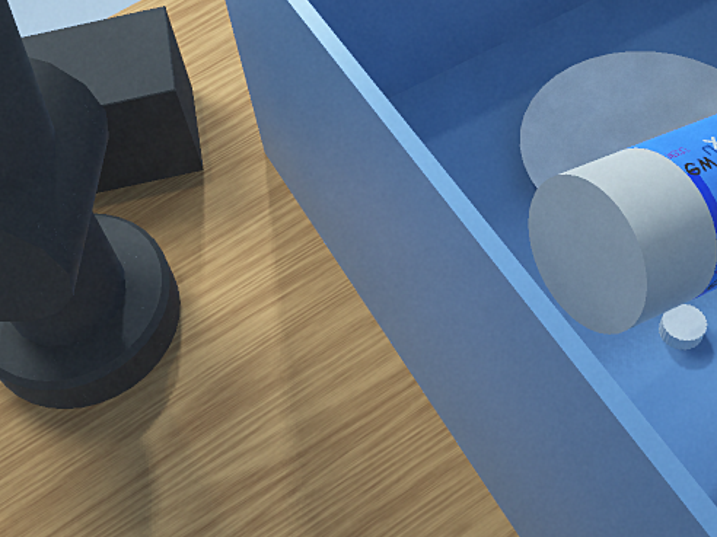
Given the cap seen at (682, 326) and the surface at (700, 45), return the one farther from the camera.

surface at (700, 45)

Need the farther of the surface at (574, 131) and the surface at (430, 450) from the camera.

surface at (574, 131)

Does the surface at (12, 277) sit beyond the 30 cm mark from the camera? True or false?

true

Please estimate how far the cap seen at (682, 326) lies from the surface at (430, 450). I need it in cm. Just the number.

16.0

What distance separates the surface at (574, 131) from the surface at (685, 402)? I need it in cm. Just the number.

20.0

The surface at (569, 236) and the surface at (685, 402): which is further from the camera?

surface at (685, 402)

